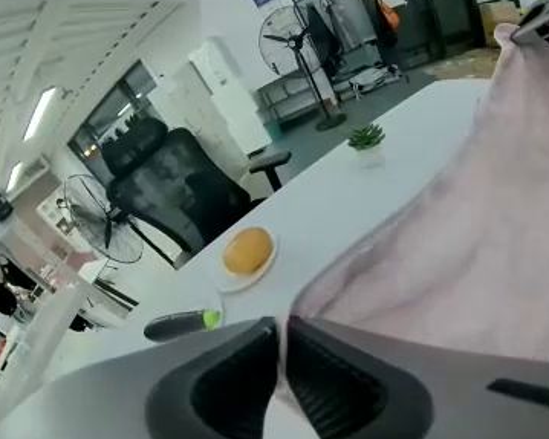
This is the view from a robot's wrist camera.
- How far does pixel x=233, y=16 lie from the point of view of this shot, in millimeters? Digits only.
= 2430
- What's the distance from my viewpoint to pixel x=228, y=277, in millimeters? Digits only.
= 406
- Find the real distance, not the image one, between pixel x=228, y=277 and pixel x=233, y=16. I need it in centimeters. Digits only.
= 350.7
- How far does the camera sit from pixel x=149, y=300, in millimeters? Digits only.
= 491
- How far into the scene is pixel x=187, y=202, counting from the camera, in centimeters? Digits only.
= 107.1
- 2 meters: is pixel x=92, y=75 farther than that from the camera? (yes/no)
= Yes
